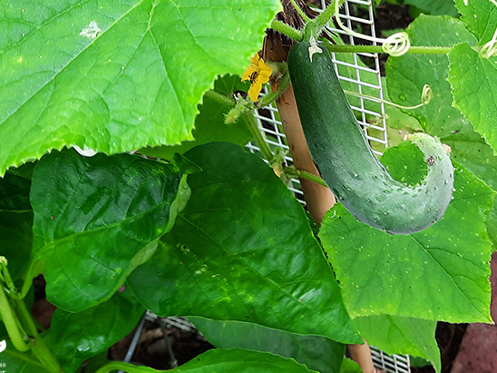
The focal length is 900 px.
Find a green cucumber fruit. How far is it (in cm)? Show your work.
Position in the image: (358, 157)
Endpoints: (287, 61), (427, 226)
Size in pixels = sqrt((427 - 287)^2 + (226 - 61)^2) = 216 px
Actual size: about 16.1 cm
Distance from the camera = focal length * actual size / size in pixels = 900 * 16.1 / 216 = 67.1 cm
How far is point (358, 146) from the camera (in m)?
0.67
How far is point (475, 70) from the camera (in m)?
0.70
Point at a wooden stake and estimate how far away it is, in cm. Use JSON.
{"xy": [291, 117], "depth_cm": 77.5}
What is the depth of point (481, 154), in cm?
87.3
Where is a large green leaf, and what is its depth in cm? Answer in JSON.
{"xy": [82, 26], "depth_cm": 59.1}
